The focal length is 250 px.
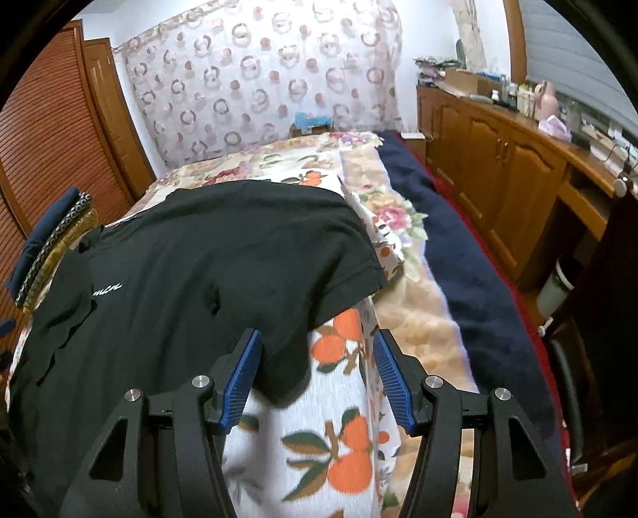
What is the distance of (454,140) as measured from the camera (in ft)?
4.31

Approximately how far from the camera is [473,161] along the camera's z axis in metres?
1.18

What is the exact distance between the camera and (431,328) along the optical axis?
0.46 m

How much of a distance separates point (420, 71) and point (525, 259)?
5.355 feet

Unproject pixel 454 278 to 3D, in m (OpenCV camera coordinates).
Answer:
(0.325, 0.009, 0.528)

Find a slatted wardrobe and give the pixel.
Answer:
(44, 140)

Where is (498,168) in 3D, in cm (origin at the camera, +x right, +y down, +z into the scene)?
(95.0, -55.4, 96.8)

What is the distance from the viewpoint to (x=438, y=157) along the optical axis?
5.401 ft

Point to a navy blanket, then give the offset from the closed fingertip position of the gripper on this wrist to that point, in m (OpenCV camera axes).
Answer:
[471,271], offset (0.379, -0.043, 0.404)

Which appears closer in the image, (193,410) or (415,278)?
(193,410)

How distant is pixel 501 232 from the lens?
1.10 meters

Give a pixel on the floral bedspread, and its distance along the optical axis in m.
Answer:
(411,319), 0.478 m

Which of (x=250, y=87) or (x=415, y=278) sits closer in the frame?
(x=415, y=278)

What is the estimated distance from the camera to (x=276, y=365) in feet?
0.50

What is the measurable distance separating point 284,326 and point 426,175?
0.92 meters

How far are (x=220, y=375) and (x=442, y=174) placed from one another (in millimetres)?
2032

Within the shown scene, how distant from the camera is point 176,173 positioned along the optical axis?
4.302ft

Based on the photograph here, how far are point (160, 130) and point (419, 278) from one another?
7.864ft

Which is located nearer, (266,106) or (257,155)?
(257,155)

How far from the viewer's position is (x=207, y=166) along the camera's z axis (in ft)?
4.25
